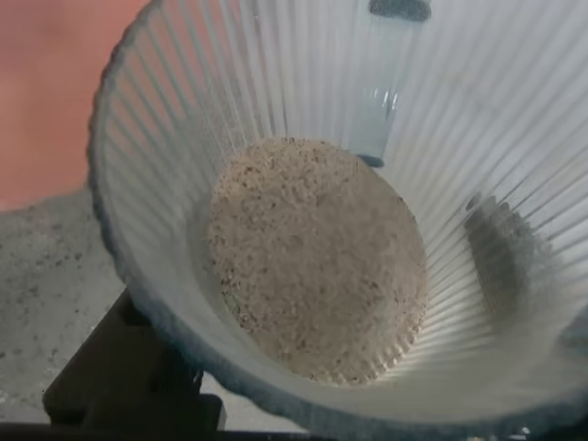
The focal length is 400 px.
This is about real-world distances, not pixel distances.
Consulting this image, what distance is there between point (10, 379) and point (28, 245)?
0.060 meters

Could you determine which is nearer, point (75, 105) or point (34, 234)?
point (75, 105)

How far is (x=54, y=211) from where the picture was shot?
18.1 centimetres

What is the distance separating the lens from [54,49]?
0.131 metres

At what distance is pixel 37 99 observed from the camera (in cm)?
12.6

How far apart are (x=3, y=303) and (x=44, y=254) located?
0.025 metres

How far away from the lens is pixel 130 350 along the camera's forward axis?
7.7cm

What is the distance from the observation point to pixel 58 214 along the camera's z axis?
0.601 feet

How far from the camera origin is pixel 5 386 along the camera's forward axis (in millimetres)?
179

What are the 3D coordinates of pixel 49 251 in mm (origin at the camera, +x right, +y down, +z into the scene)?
(-110, 14, 185)

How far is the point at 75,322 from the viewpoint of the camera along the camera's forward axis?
20.3 cm

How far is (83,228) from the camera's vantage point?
196 millimetres

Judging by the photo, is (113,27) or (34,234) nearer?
(113,27)

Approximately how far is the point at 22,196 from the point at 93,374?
0.063 metres

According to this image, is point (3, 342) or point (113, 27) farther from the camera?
point (3, 342)

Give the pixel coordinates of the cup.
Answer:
(515,159)

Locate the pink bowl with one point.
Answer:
(12, 98)

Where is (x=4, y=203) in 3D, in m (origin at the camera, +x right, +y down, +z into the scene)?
(-0.076, -0.004, 0.108)
